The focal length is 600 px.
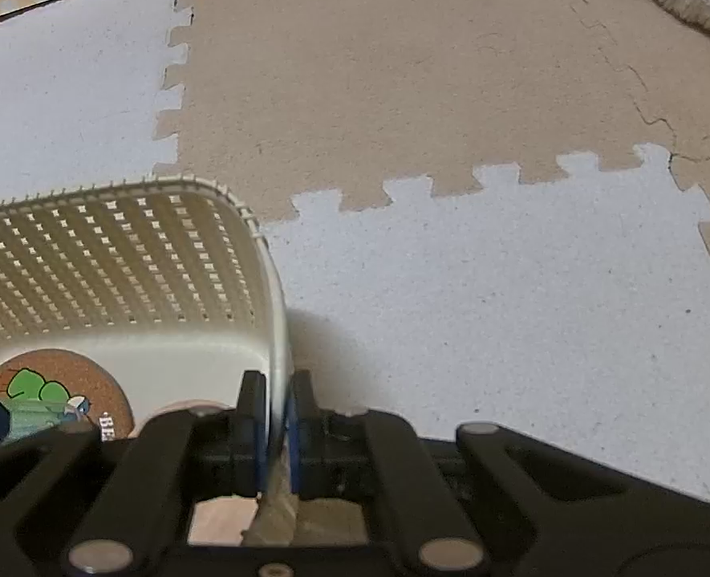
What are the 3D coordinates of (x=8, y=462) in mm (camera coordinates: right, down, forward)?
(-48, 26, 71)

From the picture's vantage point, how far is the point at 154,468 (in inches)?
2.94

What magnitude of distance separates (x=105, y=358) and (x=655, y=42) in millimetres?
394

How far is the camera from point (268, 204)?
0.310 m

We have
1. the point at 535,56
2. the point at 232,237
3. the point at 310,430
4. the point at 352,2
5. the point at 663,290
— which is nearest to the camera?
the point at 310,430

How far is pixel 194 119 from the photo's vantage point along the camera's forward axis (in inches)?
13.78

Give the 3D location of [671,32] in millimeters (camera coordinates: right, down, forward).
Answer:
(232, -174, 355)

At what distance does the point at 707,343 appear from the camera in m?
0.246

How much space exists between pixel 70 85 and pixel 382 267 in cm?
27.9

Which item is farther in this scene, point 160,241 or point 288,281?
point 288,281

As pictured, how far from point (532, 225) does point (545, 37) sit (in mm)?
158

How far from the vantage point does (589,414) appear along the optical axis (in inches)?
9.40

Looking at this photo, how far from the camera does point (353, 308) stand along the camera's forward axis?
274 mm

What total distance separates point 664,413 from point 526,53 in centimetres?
23.7

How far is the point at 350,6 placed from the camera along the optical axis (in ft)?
1.295

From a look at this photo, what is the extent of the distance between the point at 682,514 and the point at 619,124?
30.3 centimetres

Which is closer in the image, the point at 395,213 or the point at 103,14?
the point at 395,213

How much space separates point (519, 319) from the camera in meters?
0.264

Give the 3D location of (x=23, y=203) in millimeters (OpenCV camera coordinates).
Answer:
(-123, -30, 196)

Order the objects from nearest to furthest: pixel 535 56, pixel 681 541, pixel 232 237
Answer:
pixel 681 541, pixel 232 237, pixel 535 56

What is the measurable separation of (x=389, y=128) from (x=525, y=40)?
0.122 metres

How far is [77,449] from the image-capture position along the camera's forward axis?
78 millimetres

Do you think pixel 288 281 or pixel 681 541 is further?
pixel 288 281
